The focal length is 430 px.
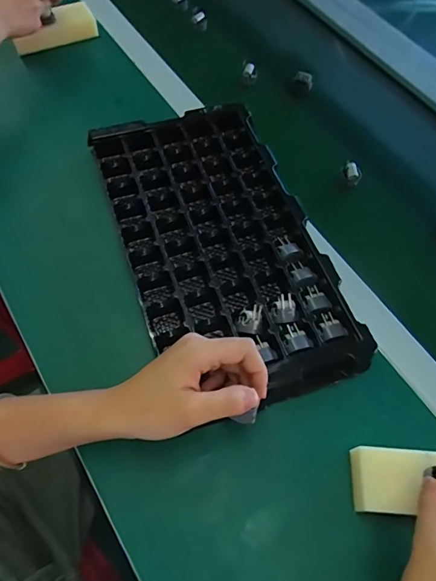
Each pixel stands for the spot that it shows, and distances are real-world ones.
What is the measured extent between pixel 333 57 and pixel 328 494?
1414mm

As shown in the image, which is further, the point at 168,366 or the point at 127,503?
the point at 127,503

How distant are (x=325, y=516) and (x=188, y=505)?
0.116 meters

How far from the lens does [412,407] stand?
1.318 feet

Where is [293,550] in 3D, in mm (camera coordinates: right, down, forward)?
(61, 210, 347)

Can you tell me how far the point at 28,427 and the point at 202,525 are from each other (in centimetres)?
16.2

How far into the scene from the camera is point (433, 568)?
0.932 ft

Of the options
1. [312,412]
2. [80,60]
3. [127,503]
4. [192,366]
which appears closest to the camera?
[192,366]

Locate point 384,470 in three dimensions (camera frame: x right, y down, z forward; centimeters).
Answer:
(14.0, 15.0, 35.9)

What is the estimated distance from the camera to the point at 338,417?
0.404 metres

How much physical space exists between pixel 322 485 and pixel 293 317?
15.3 cm

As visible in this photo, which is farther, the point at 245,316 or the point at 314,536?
the point at 245,316

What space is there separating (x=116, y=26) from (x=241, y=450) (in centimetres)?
80.7

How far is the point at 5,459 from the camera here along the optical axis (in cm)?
34.5

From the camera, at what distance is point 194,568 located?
34.4cm

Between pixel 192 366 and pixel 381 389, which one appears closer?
pixel 192 366

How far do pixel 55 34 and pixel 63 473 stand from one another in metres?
0.605

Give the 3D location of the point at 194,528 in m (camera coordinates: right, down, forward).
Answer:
(-0.019, 0.197, 0.355)

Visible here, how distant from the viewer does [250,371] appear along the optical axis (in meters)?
0.335

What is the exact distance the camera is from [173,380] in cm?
32.0

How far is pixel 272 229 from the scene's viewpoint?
49.4cm

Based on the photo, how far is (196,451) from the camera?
0.384 meters

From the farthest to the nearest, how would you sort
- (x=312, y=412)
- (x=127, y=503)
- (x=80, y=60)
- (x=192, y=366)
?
(x=80, y=60)
(x=312, y=412)
(x=127, y=503)
(x=192, y=366)
